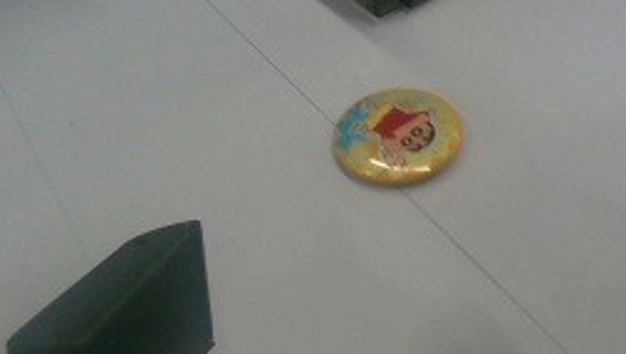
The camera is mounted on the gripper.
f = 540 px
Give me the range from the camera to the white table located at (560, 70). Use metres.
Around 0.194 m

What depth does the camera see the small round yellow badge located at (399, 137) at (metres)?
Around 0.178 m

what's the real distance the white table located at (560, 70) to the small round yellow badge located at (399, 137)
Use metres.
Around 0.071 m

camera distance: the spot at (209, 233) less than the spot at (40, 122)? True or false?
True

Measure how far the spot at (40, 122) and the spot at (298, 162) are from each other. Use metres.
Around 0.106 m

